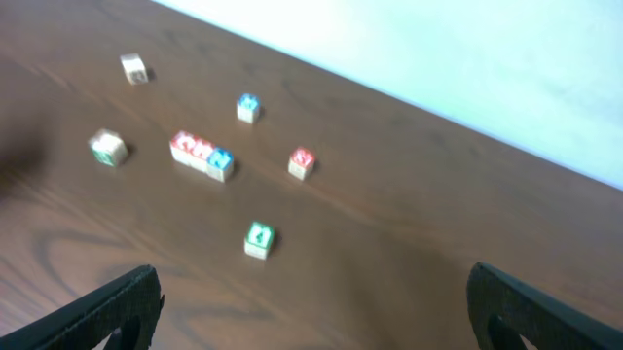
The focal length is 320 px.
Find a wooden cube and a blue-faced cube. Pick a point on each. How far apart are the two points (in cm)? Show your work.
Wooden cube: at (302, 158), depth ≈ 49.8 cm
Blue-faced cube: at (249, 106), depth ≈ 55.1 cm
Offset in the image plane ≈ 13.2 cm
Depth offset = 55.1 − 49.8 = 5.3 cm
Distance = √(offset in the image plane² + depth offset²) = √(13.2² + 5.3²) = 14.2 cm
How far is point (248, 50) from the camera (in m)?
0.716
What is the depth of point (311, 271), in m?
0.417
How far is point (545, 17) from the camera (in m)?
0.531
